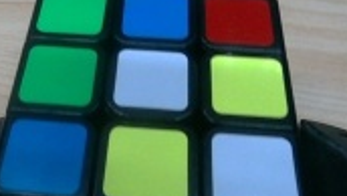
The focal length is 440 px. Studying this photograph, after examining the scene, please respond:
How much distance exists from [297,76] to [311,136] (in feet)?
0.264

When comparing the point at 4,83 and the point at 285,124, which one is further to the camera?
the point at 4,83

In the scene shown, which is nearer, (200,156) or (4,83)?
(200,156)

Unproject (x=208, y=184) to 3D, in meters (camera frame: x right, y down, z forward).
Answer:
(0.005, 0.014, 0.071)

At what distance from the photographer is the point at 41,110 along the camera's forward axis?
0.250 feet

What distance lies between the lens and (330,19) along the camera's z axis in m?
0.185

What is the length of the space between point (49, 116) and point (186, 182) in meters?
0.027

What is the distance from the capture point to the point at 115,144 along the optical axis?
74mm

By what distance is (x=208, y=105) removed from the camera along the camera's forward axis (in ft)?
0.263

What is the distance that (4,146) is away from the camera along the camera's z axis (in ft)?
0.235

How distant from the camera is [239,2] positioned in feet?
0.313

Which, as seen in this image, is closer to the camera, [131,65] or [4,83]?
[131,65]

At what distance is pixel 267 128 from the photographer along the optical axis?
7.9 cm

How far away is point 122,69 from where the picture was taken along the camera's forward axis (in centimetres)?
8.3

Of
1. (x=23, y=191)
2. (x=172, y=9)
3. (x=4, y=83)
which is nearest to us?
(x=23, y=191)

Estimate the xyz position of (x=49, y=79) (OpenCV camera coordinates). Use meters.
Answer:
(-0.023, -0.003, 0.080)

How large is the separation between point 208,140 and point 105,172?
0.019 m

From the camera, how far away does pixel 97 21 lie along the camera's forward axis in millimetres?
89

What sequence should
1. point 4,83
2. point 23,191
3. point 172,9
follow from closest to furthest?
point 23,191, point 172,9, point 4,83

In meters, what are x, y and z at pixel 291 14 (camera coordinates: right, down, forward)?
(0.046, -0.032, 0.185)
